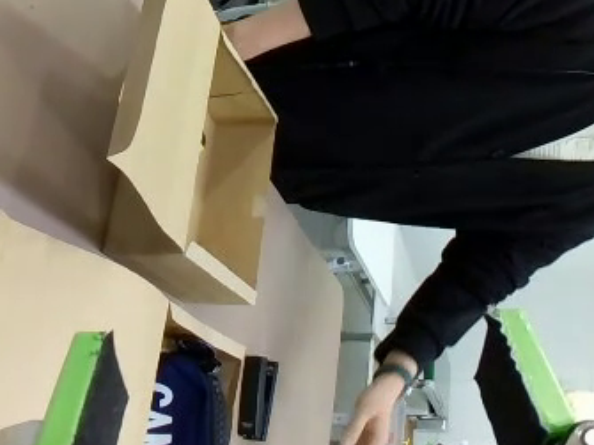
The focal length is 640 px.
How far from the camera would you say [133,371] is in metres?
0.466

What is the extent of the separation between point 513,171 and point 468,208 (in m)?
0.089

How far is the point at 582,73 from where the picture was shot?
0.809m

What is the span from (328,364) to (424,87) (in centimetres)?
64.6

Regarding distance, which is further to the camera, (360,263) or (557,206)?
(360,263)

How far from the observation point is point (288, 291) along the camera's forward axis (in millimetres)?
1057

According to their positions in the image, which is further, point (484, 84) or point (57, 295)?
point (484, 84)

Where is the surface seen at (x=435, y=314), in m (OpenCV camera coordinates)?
(0.219, 0.147, 0.997)

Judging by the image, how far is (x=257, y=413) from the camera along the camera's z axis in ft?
2.871

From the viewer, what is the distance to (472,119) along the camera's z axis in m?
0.861

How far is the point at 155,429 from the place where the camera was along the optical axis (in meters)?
0.578

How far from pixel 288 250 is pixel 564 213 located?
0.448m

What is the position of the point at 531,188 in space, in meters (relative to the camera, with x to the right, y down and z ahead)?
(0.343, -0.045, 0.900)

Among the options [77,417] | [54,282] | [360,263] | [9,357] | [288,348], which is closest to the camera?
[77,417]

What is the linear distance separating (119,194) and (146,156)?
0.170m

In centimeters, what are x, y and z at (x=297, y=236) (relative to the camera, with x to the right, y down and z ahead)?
(0.0, 2.5, 111.7)

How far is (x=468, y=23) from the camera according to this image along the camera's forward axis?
837 millimetres

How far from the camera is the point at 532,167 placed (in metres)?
0.889

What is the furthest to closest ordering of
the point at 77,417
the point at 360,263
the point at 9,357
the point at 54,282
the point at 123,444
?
the point at 360,263 → the point at 123,444 → the point at 54,282 → the point at 9,357 → the point at 77,417

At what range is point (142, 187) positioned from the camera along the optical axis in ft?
1.403

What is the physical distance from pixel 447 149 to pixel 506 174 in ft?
0.313

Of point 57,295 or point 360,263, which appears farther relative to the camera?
point 360,263

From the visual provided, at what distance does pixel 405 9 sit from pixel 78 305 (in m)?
0.618
